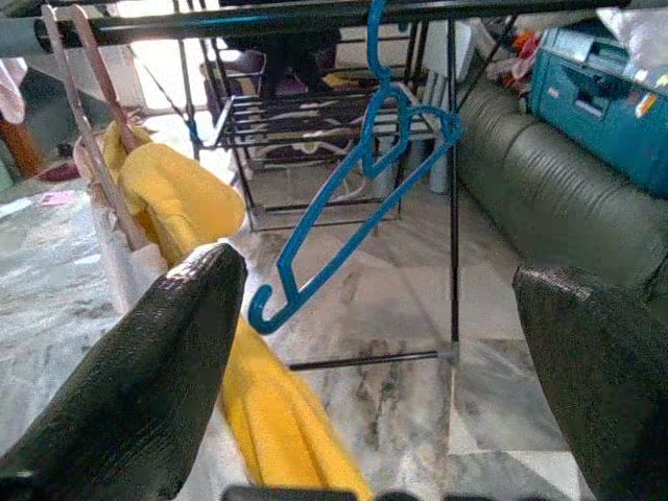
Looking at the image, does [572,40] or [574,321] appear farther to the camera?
[572,40]

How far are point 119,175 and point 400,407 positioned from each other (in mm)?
834

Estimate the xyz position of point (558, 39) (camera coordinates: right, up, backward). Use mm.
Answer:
(566, 523, -1060)

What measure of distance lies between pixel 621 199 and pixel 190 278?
3.309 feet

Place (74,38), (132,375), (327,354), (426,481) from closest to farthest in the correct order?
(132,375)
(74,38)
(426,481)
(327,354)

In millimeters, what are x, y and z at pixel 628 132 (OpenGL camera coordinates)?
(608, 236, -869)

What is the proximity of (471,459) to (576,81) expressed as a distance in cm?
88.2

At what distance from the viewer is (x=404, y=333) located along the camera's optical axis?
1.122 m

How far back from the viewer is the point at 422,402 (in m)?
0.960

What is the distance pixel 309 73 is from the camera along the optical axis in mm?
1140

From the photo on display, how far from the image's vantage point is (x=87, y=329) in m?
1.161

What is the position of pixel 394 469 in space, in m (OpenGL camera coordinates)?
(0.119, -0.452, -0.850)

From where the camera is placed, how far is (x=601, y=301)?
0.074 meters

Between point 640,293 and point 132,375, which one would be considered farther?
point 640,293

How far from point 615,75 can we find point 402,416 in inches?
33.92

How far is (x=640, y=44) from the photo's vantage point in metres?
0.719

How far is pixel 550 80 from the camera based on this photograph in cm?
110.8

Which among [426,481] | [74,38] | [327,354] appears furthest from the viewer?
[327,354]

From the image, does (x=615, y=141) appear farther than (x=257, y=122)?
No

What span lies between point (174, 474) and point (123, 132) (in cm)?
30.3

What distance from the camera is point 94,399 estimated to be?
5.5 centimetres

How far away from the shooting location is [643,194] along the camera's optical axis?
2.764 feet

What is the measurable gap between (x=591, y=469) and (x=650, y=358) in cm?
2.7
